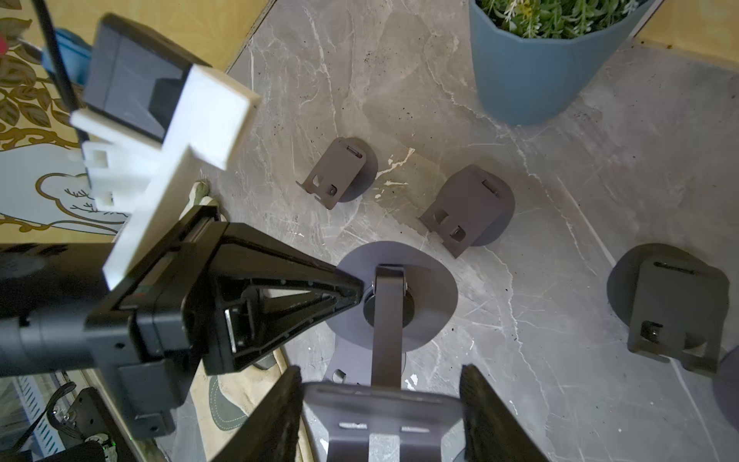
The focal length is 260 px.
### How wide should I open the fingers to get around the grey sheet-metal phone stand at [468, 215]? Tell me briefly.
Something like 3.5 inches.

### Tell me the distance between the camera and the grey sheet-metal phone stand at [468, 215]. Answer in a sentence.
The camera is 11.0 inches from the grey sheet-metal phone stand at [468, 215].

